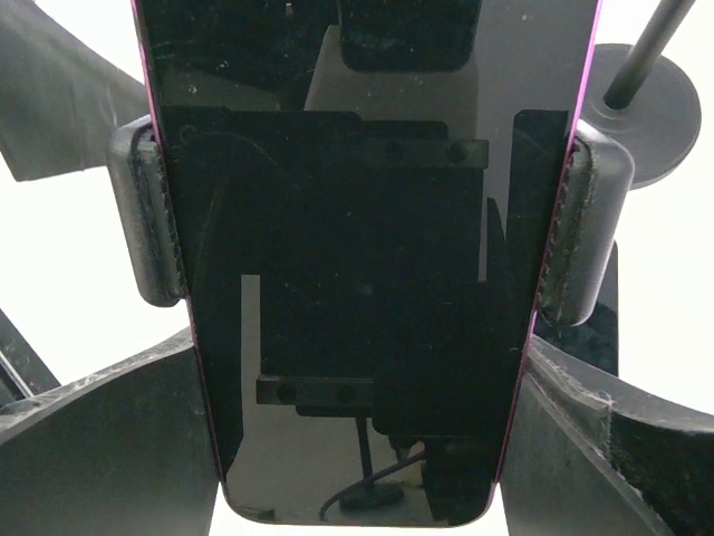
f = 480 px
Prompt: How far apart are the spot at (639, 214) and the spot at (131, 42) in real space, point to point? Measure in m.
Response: 0.446 metres.

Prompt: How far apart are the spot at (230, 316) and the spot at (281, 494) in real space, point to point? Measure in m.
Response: 0.050 metres.

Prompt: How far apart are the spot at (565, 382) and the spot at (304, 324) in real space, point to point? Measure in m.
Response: 0.051 metres.

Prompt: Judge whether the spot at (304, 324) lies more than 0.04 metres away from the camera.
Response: Yep.

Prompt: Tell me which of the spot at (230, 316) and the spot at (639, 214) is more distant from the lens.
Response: The spot at (639, 214).

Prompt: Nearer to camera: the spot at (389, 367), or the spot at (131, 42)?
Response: The spot at (389, 367).

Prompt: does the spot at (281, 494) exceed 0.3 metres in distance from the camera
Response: Nope.

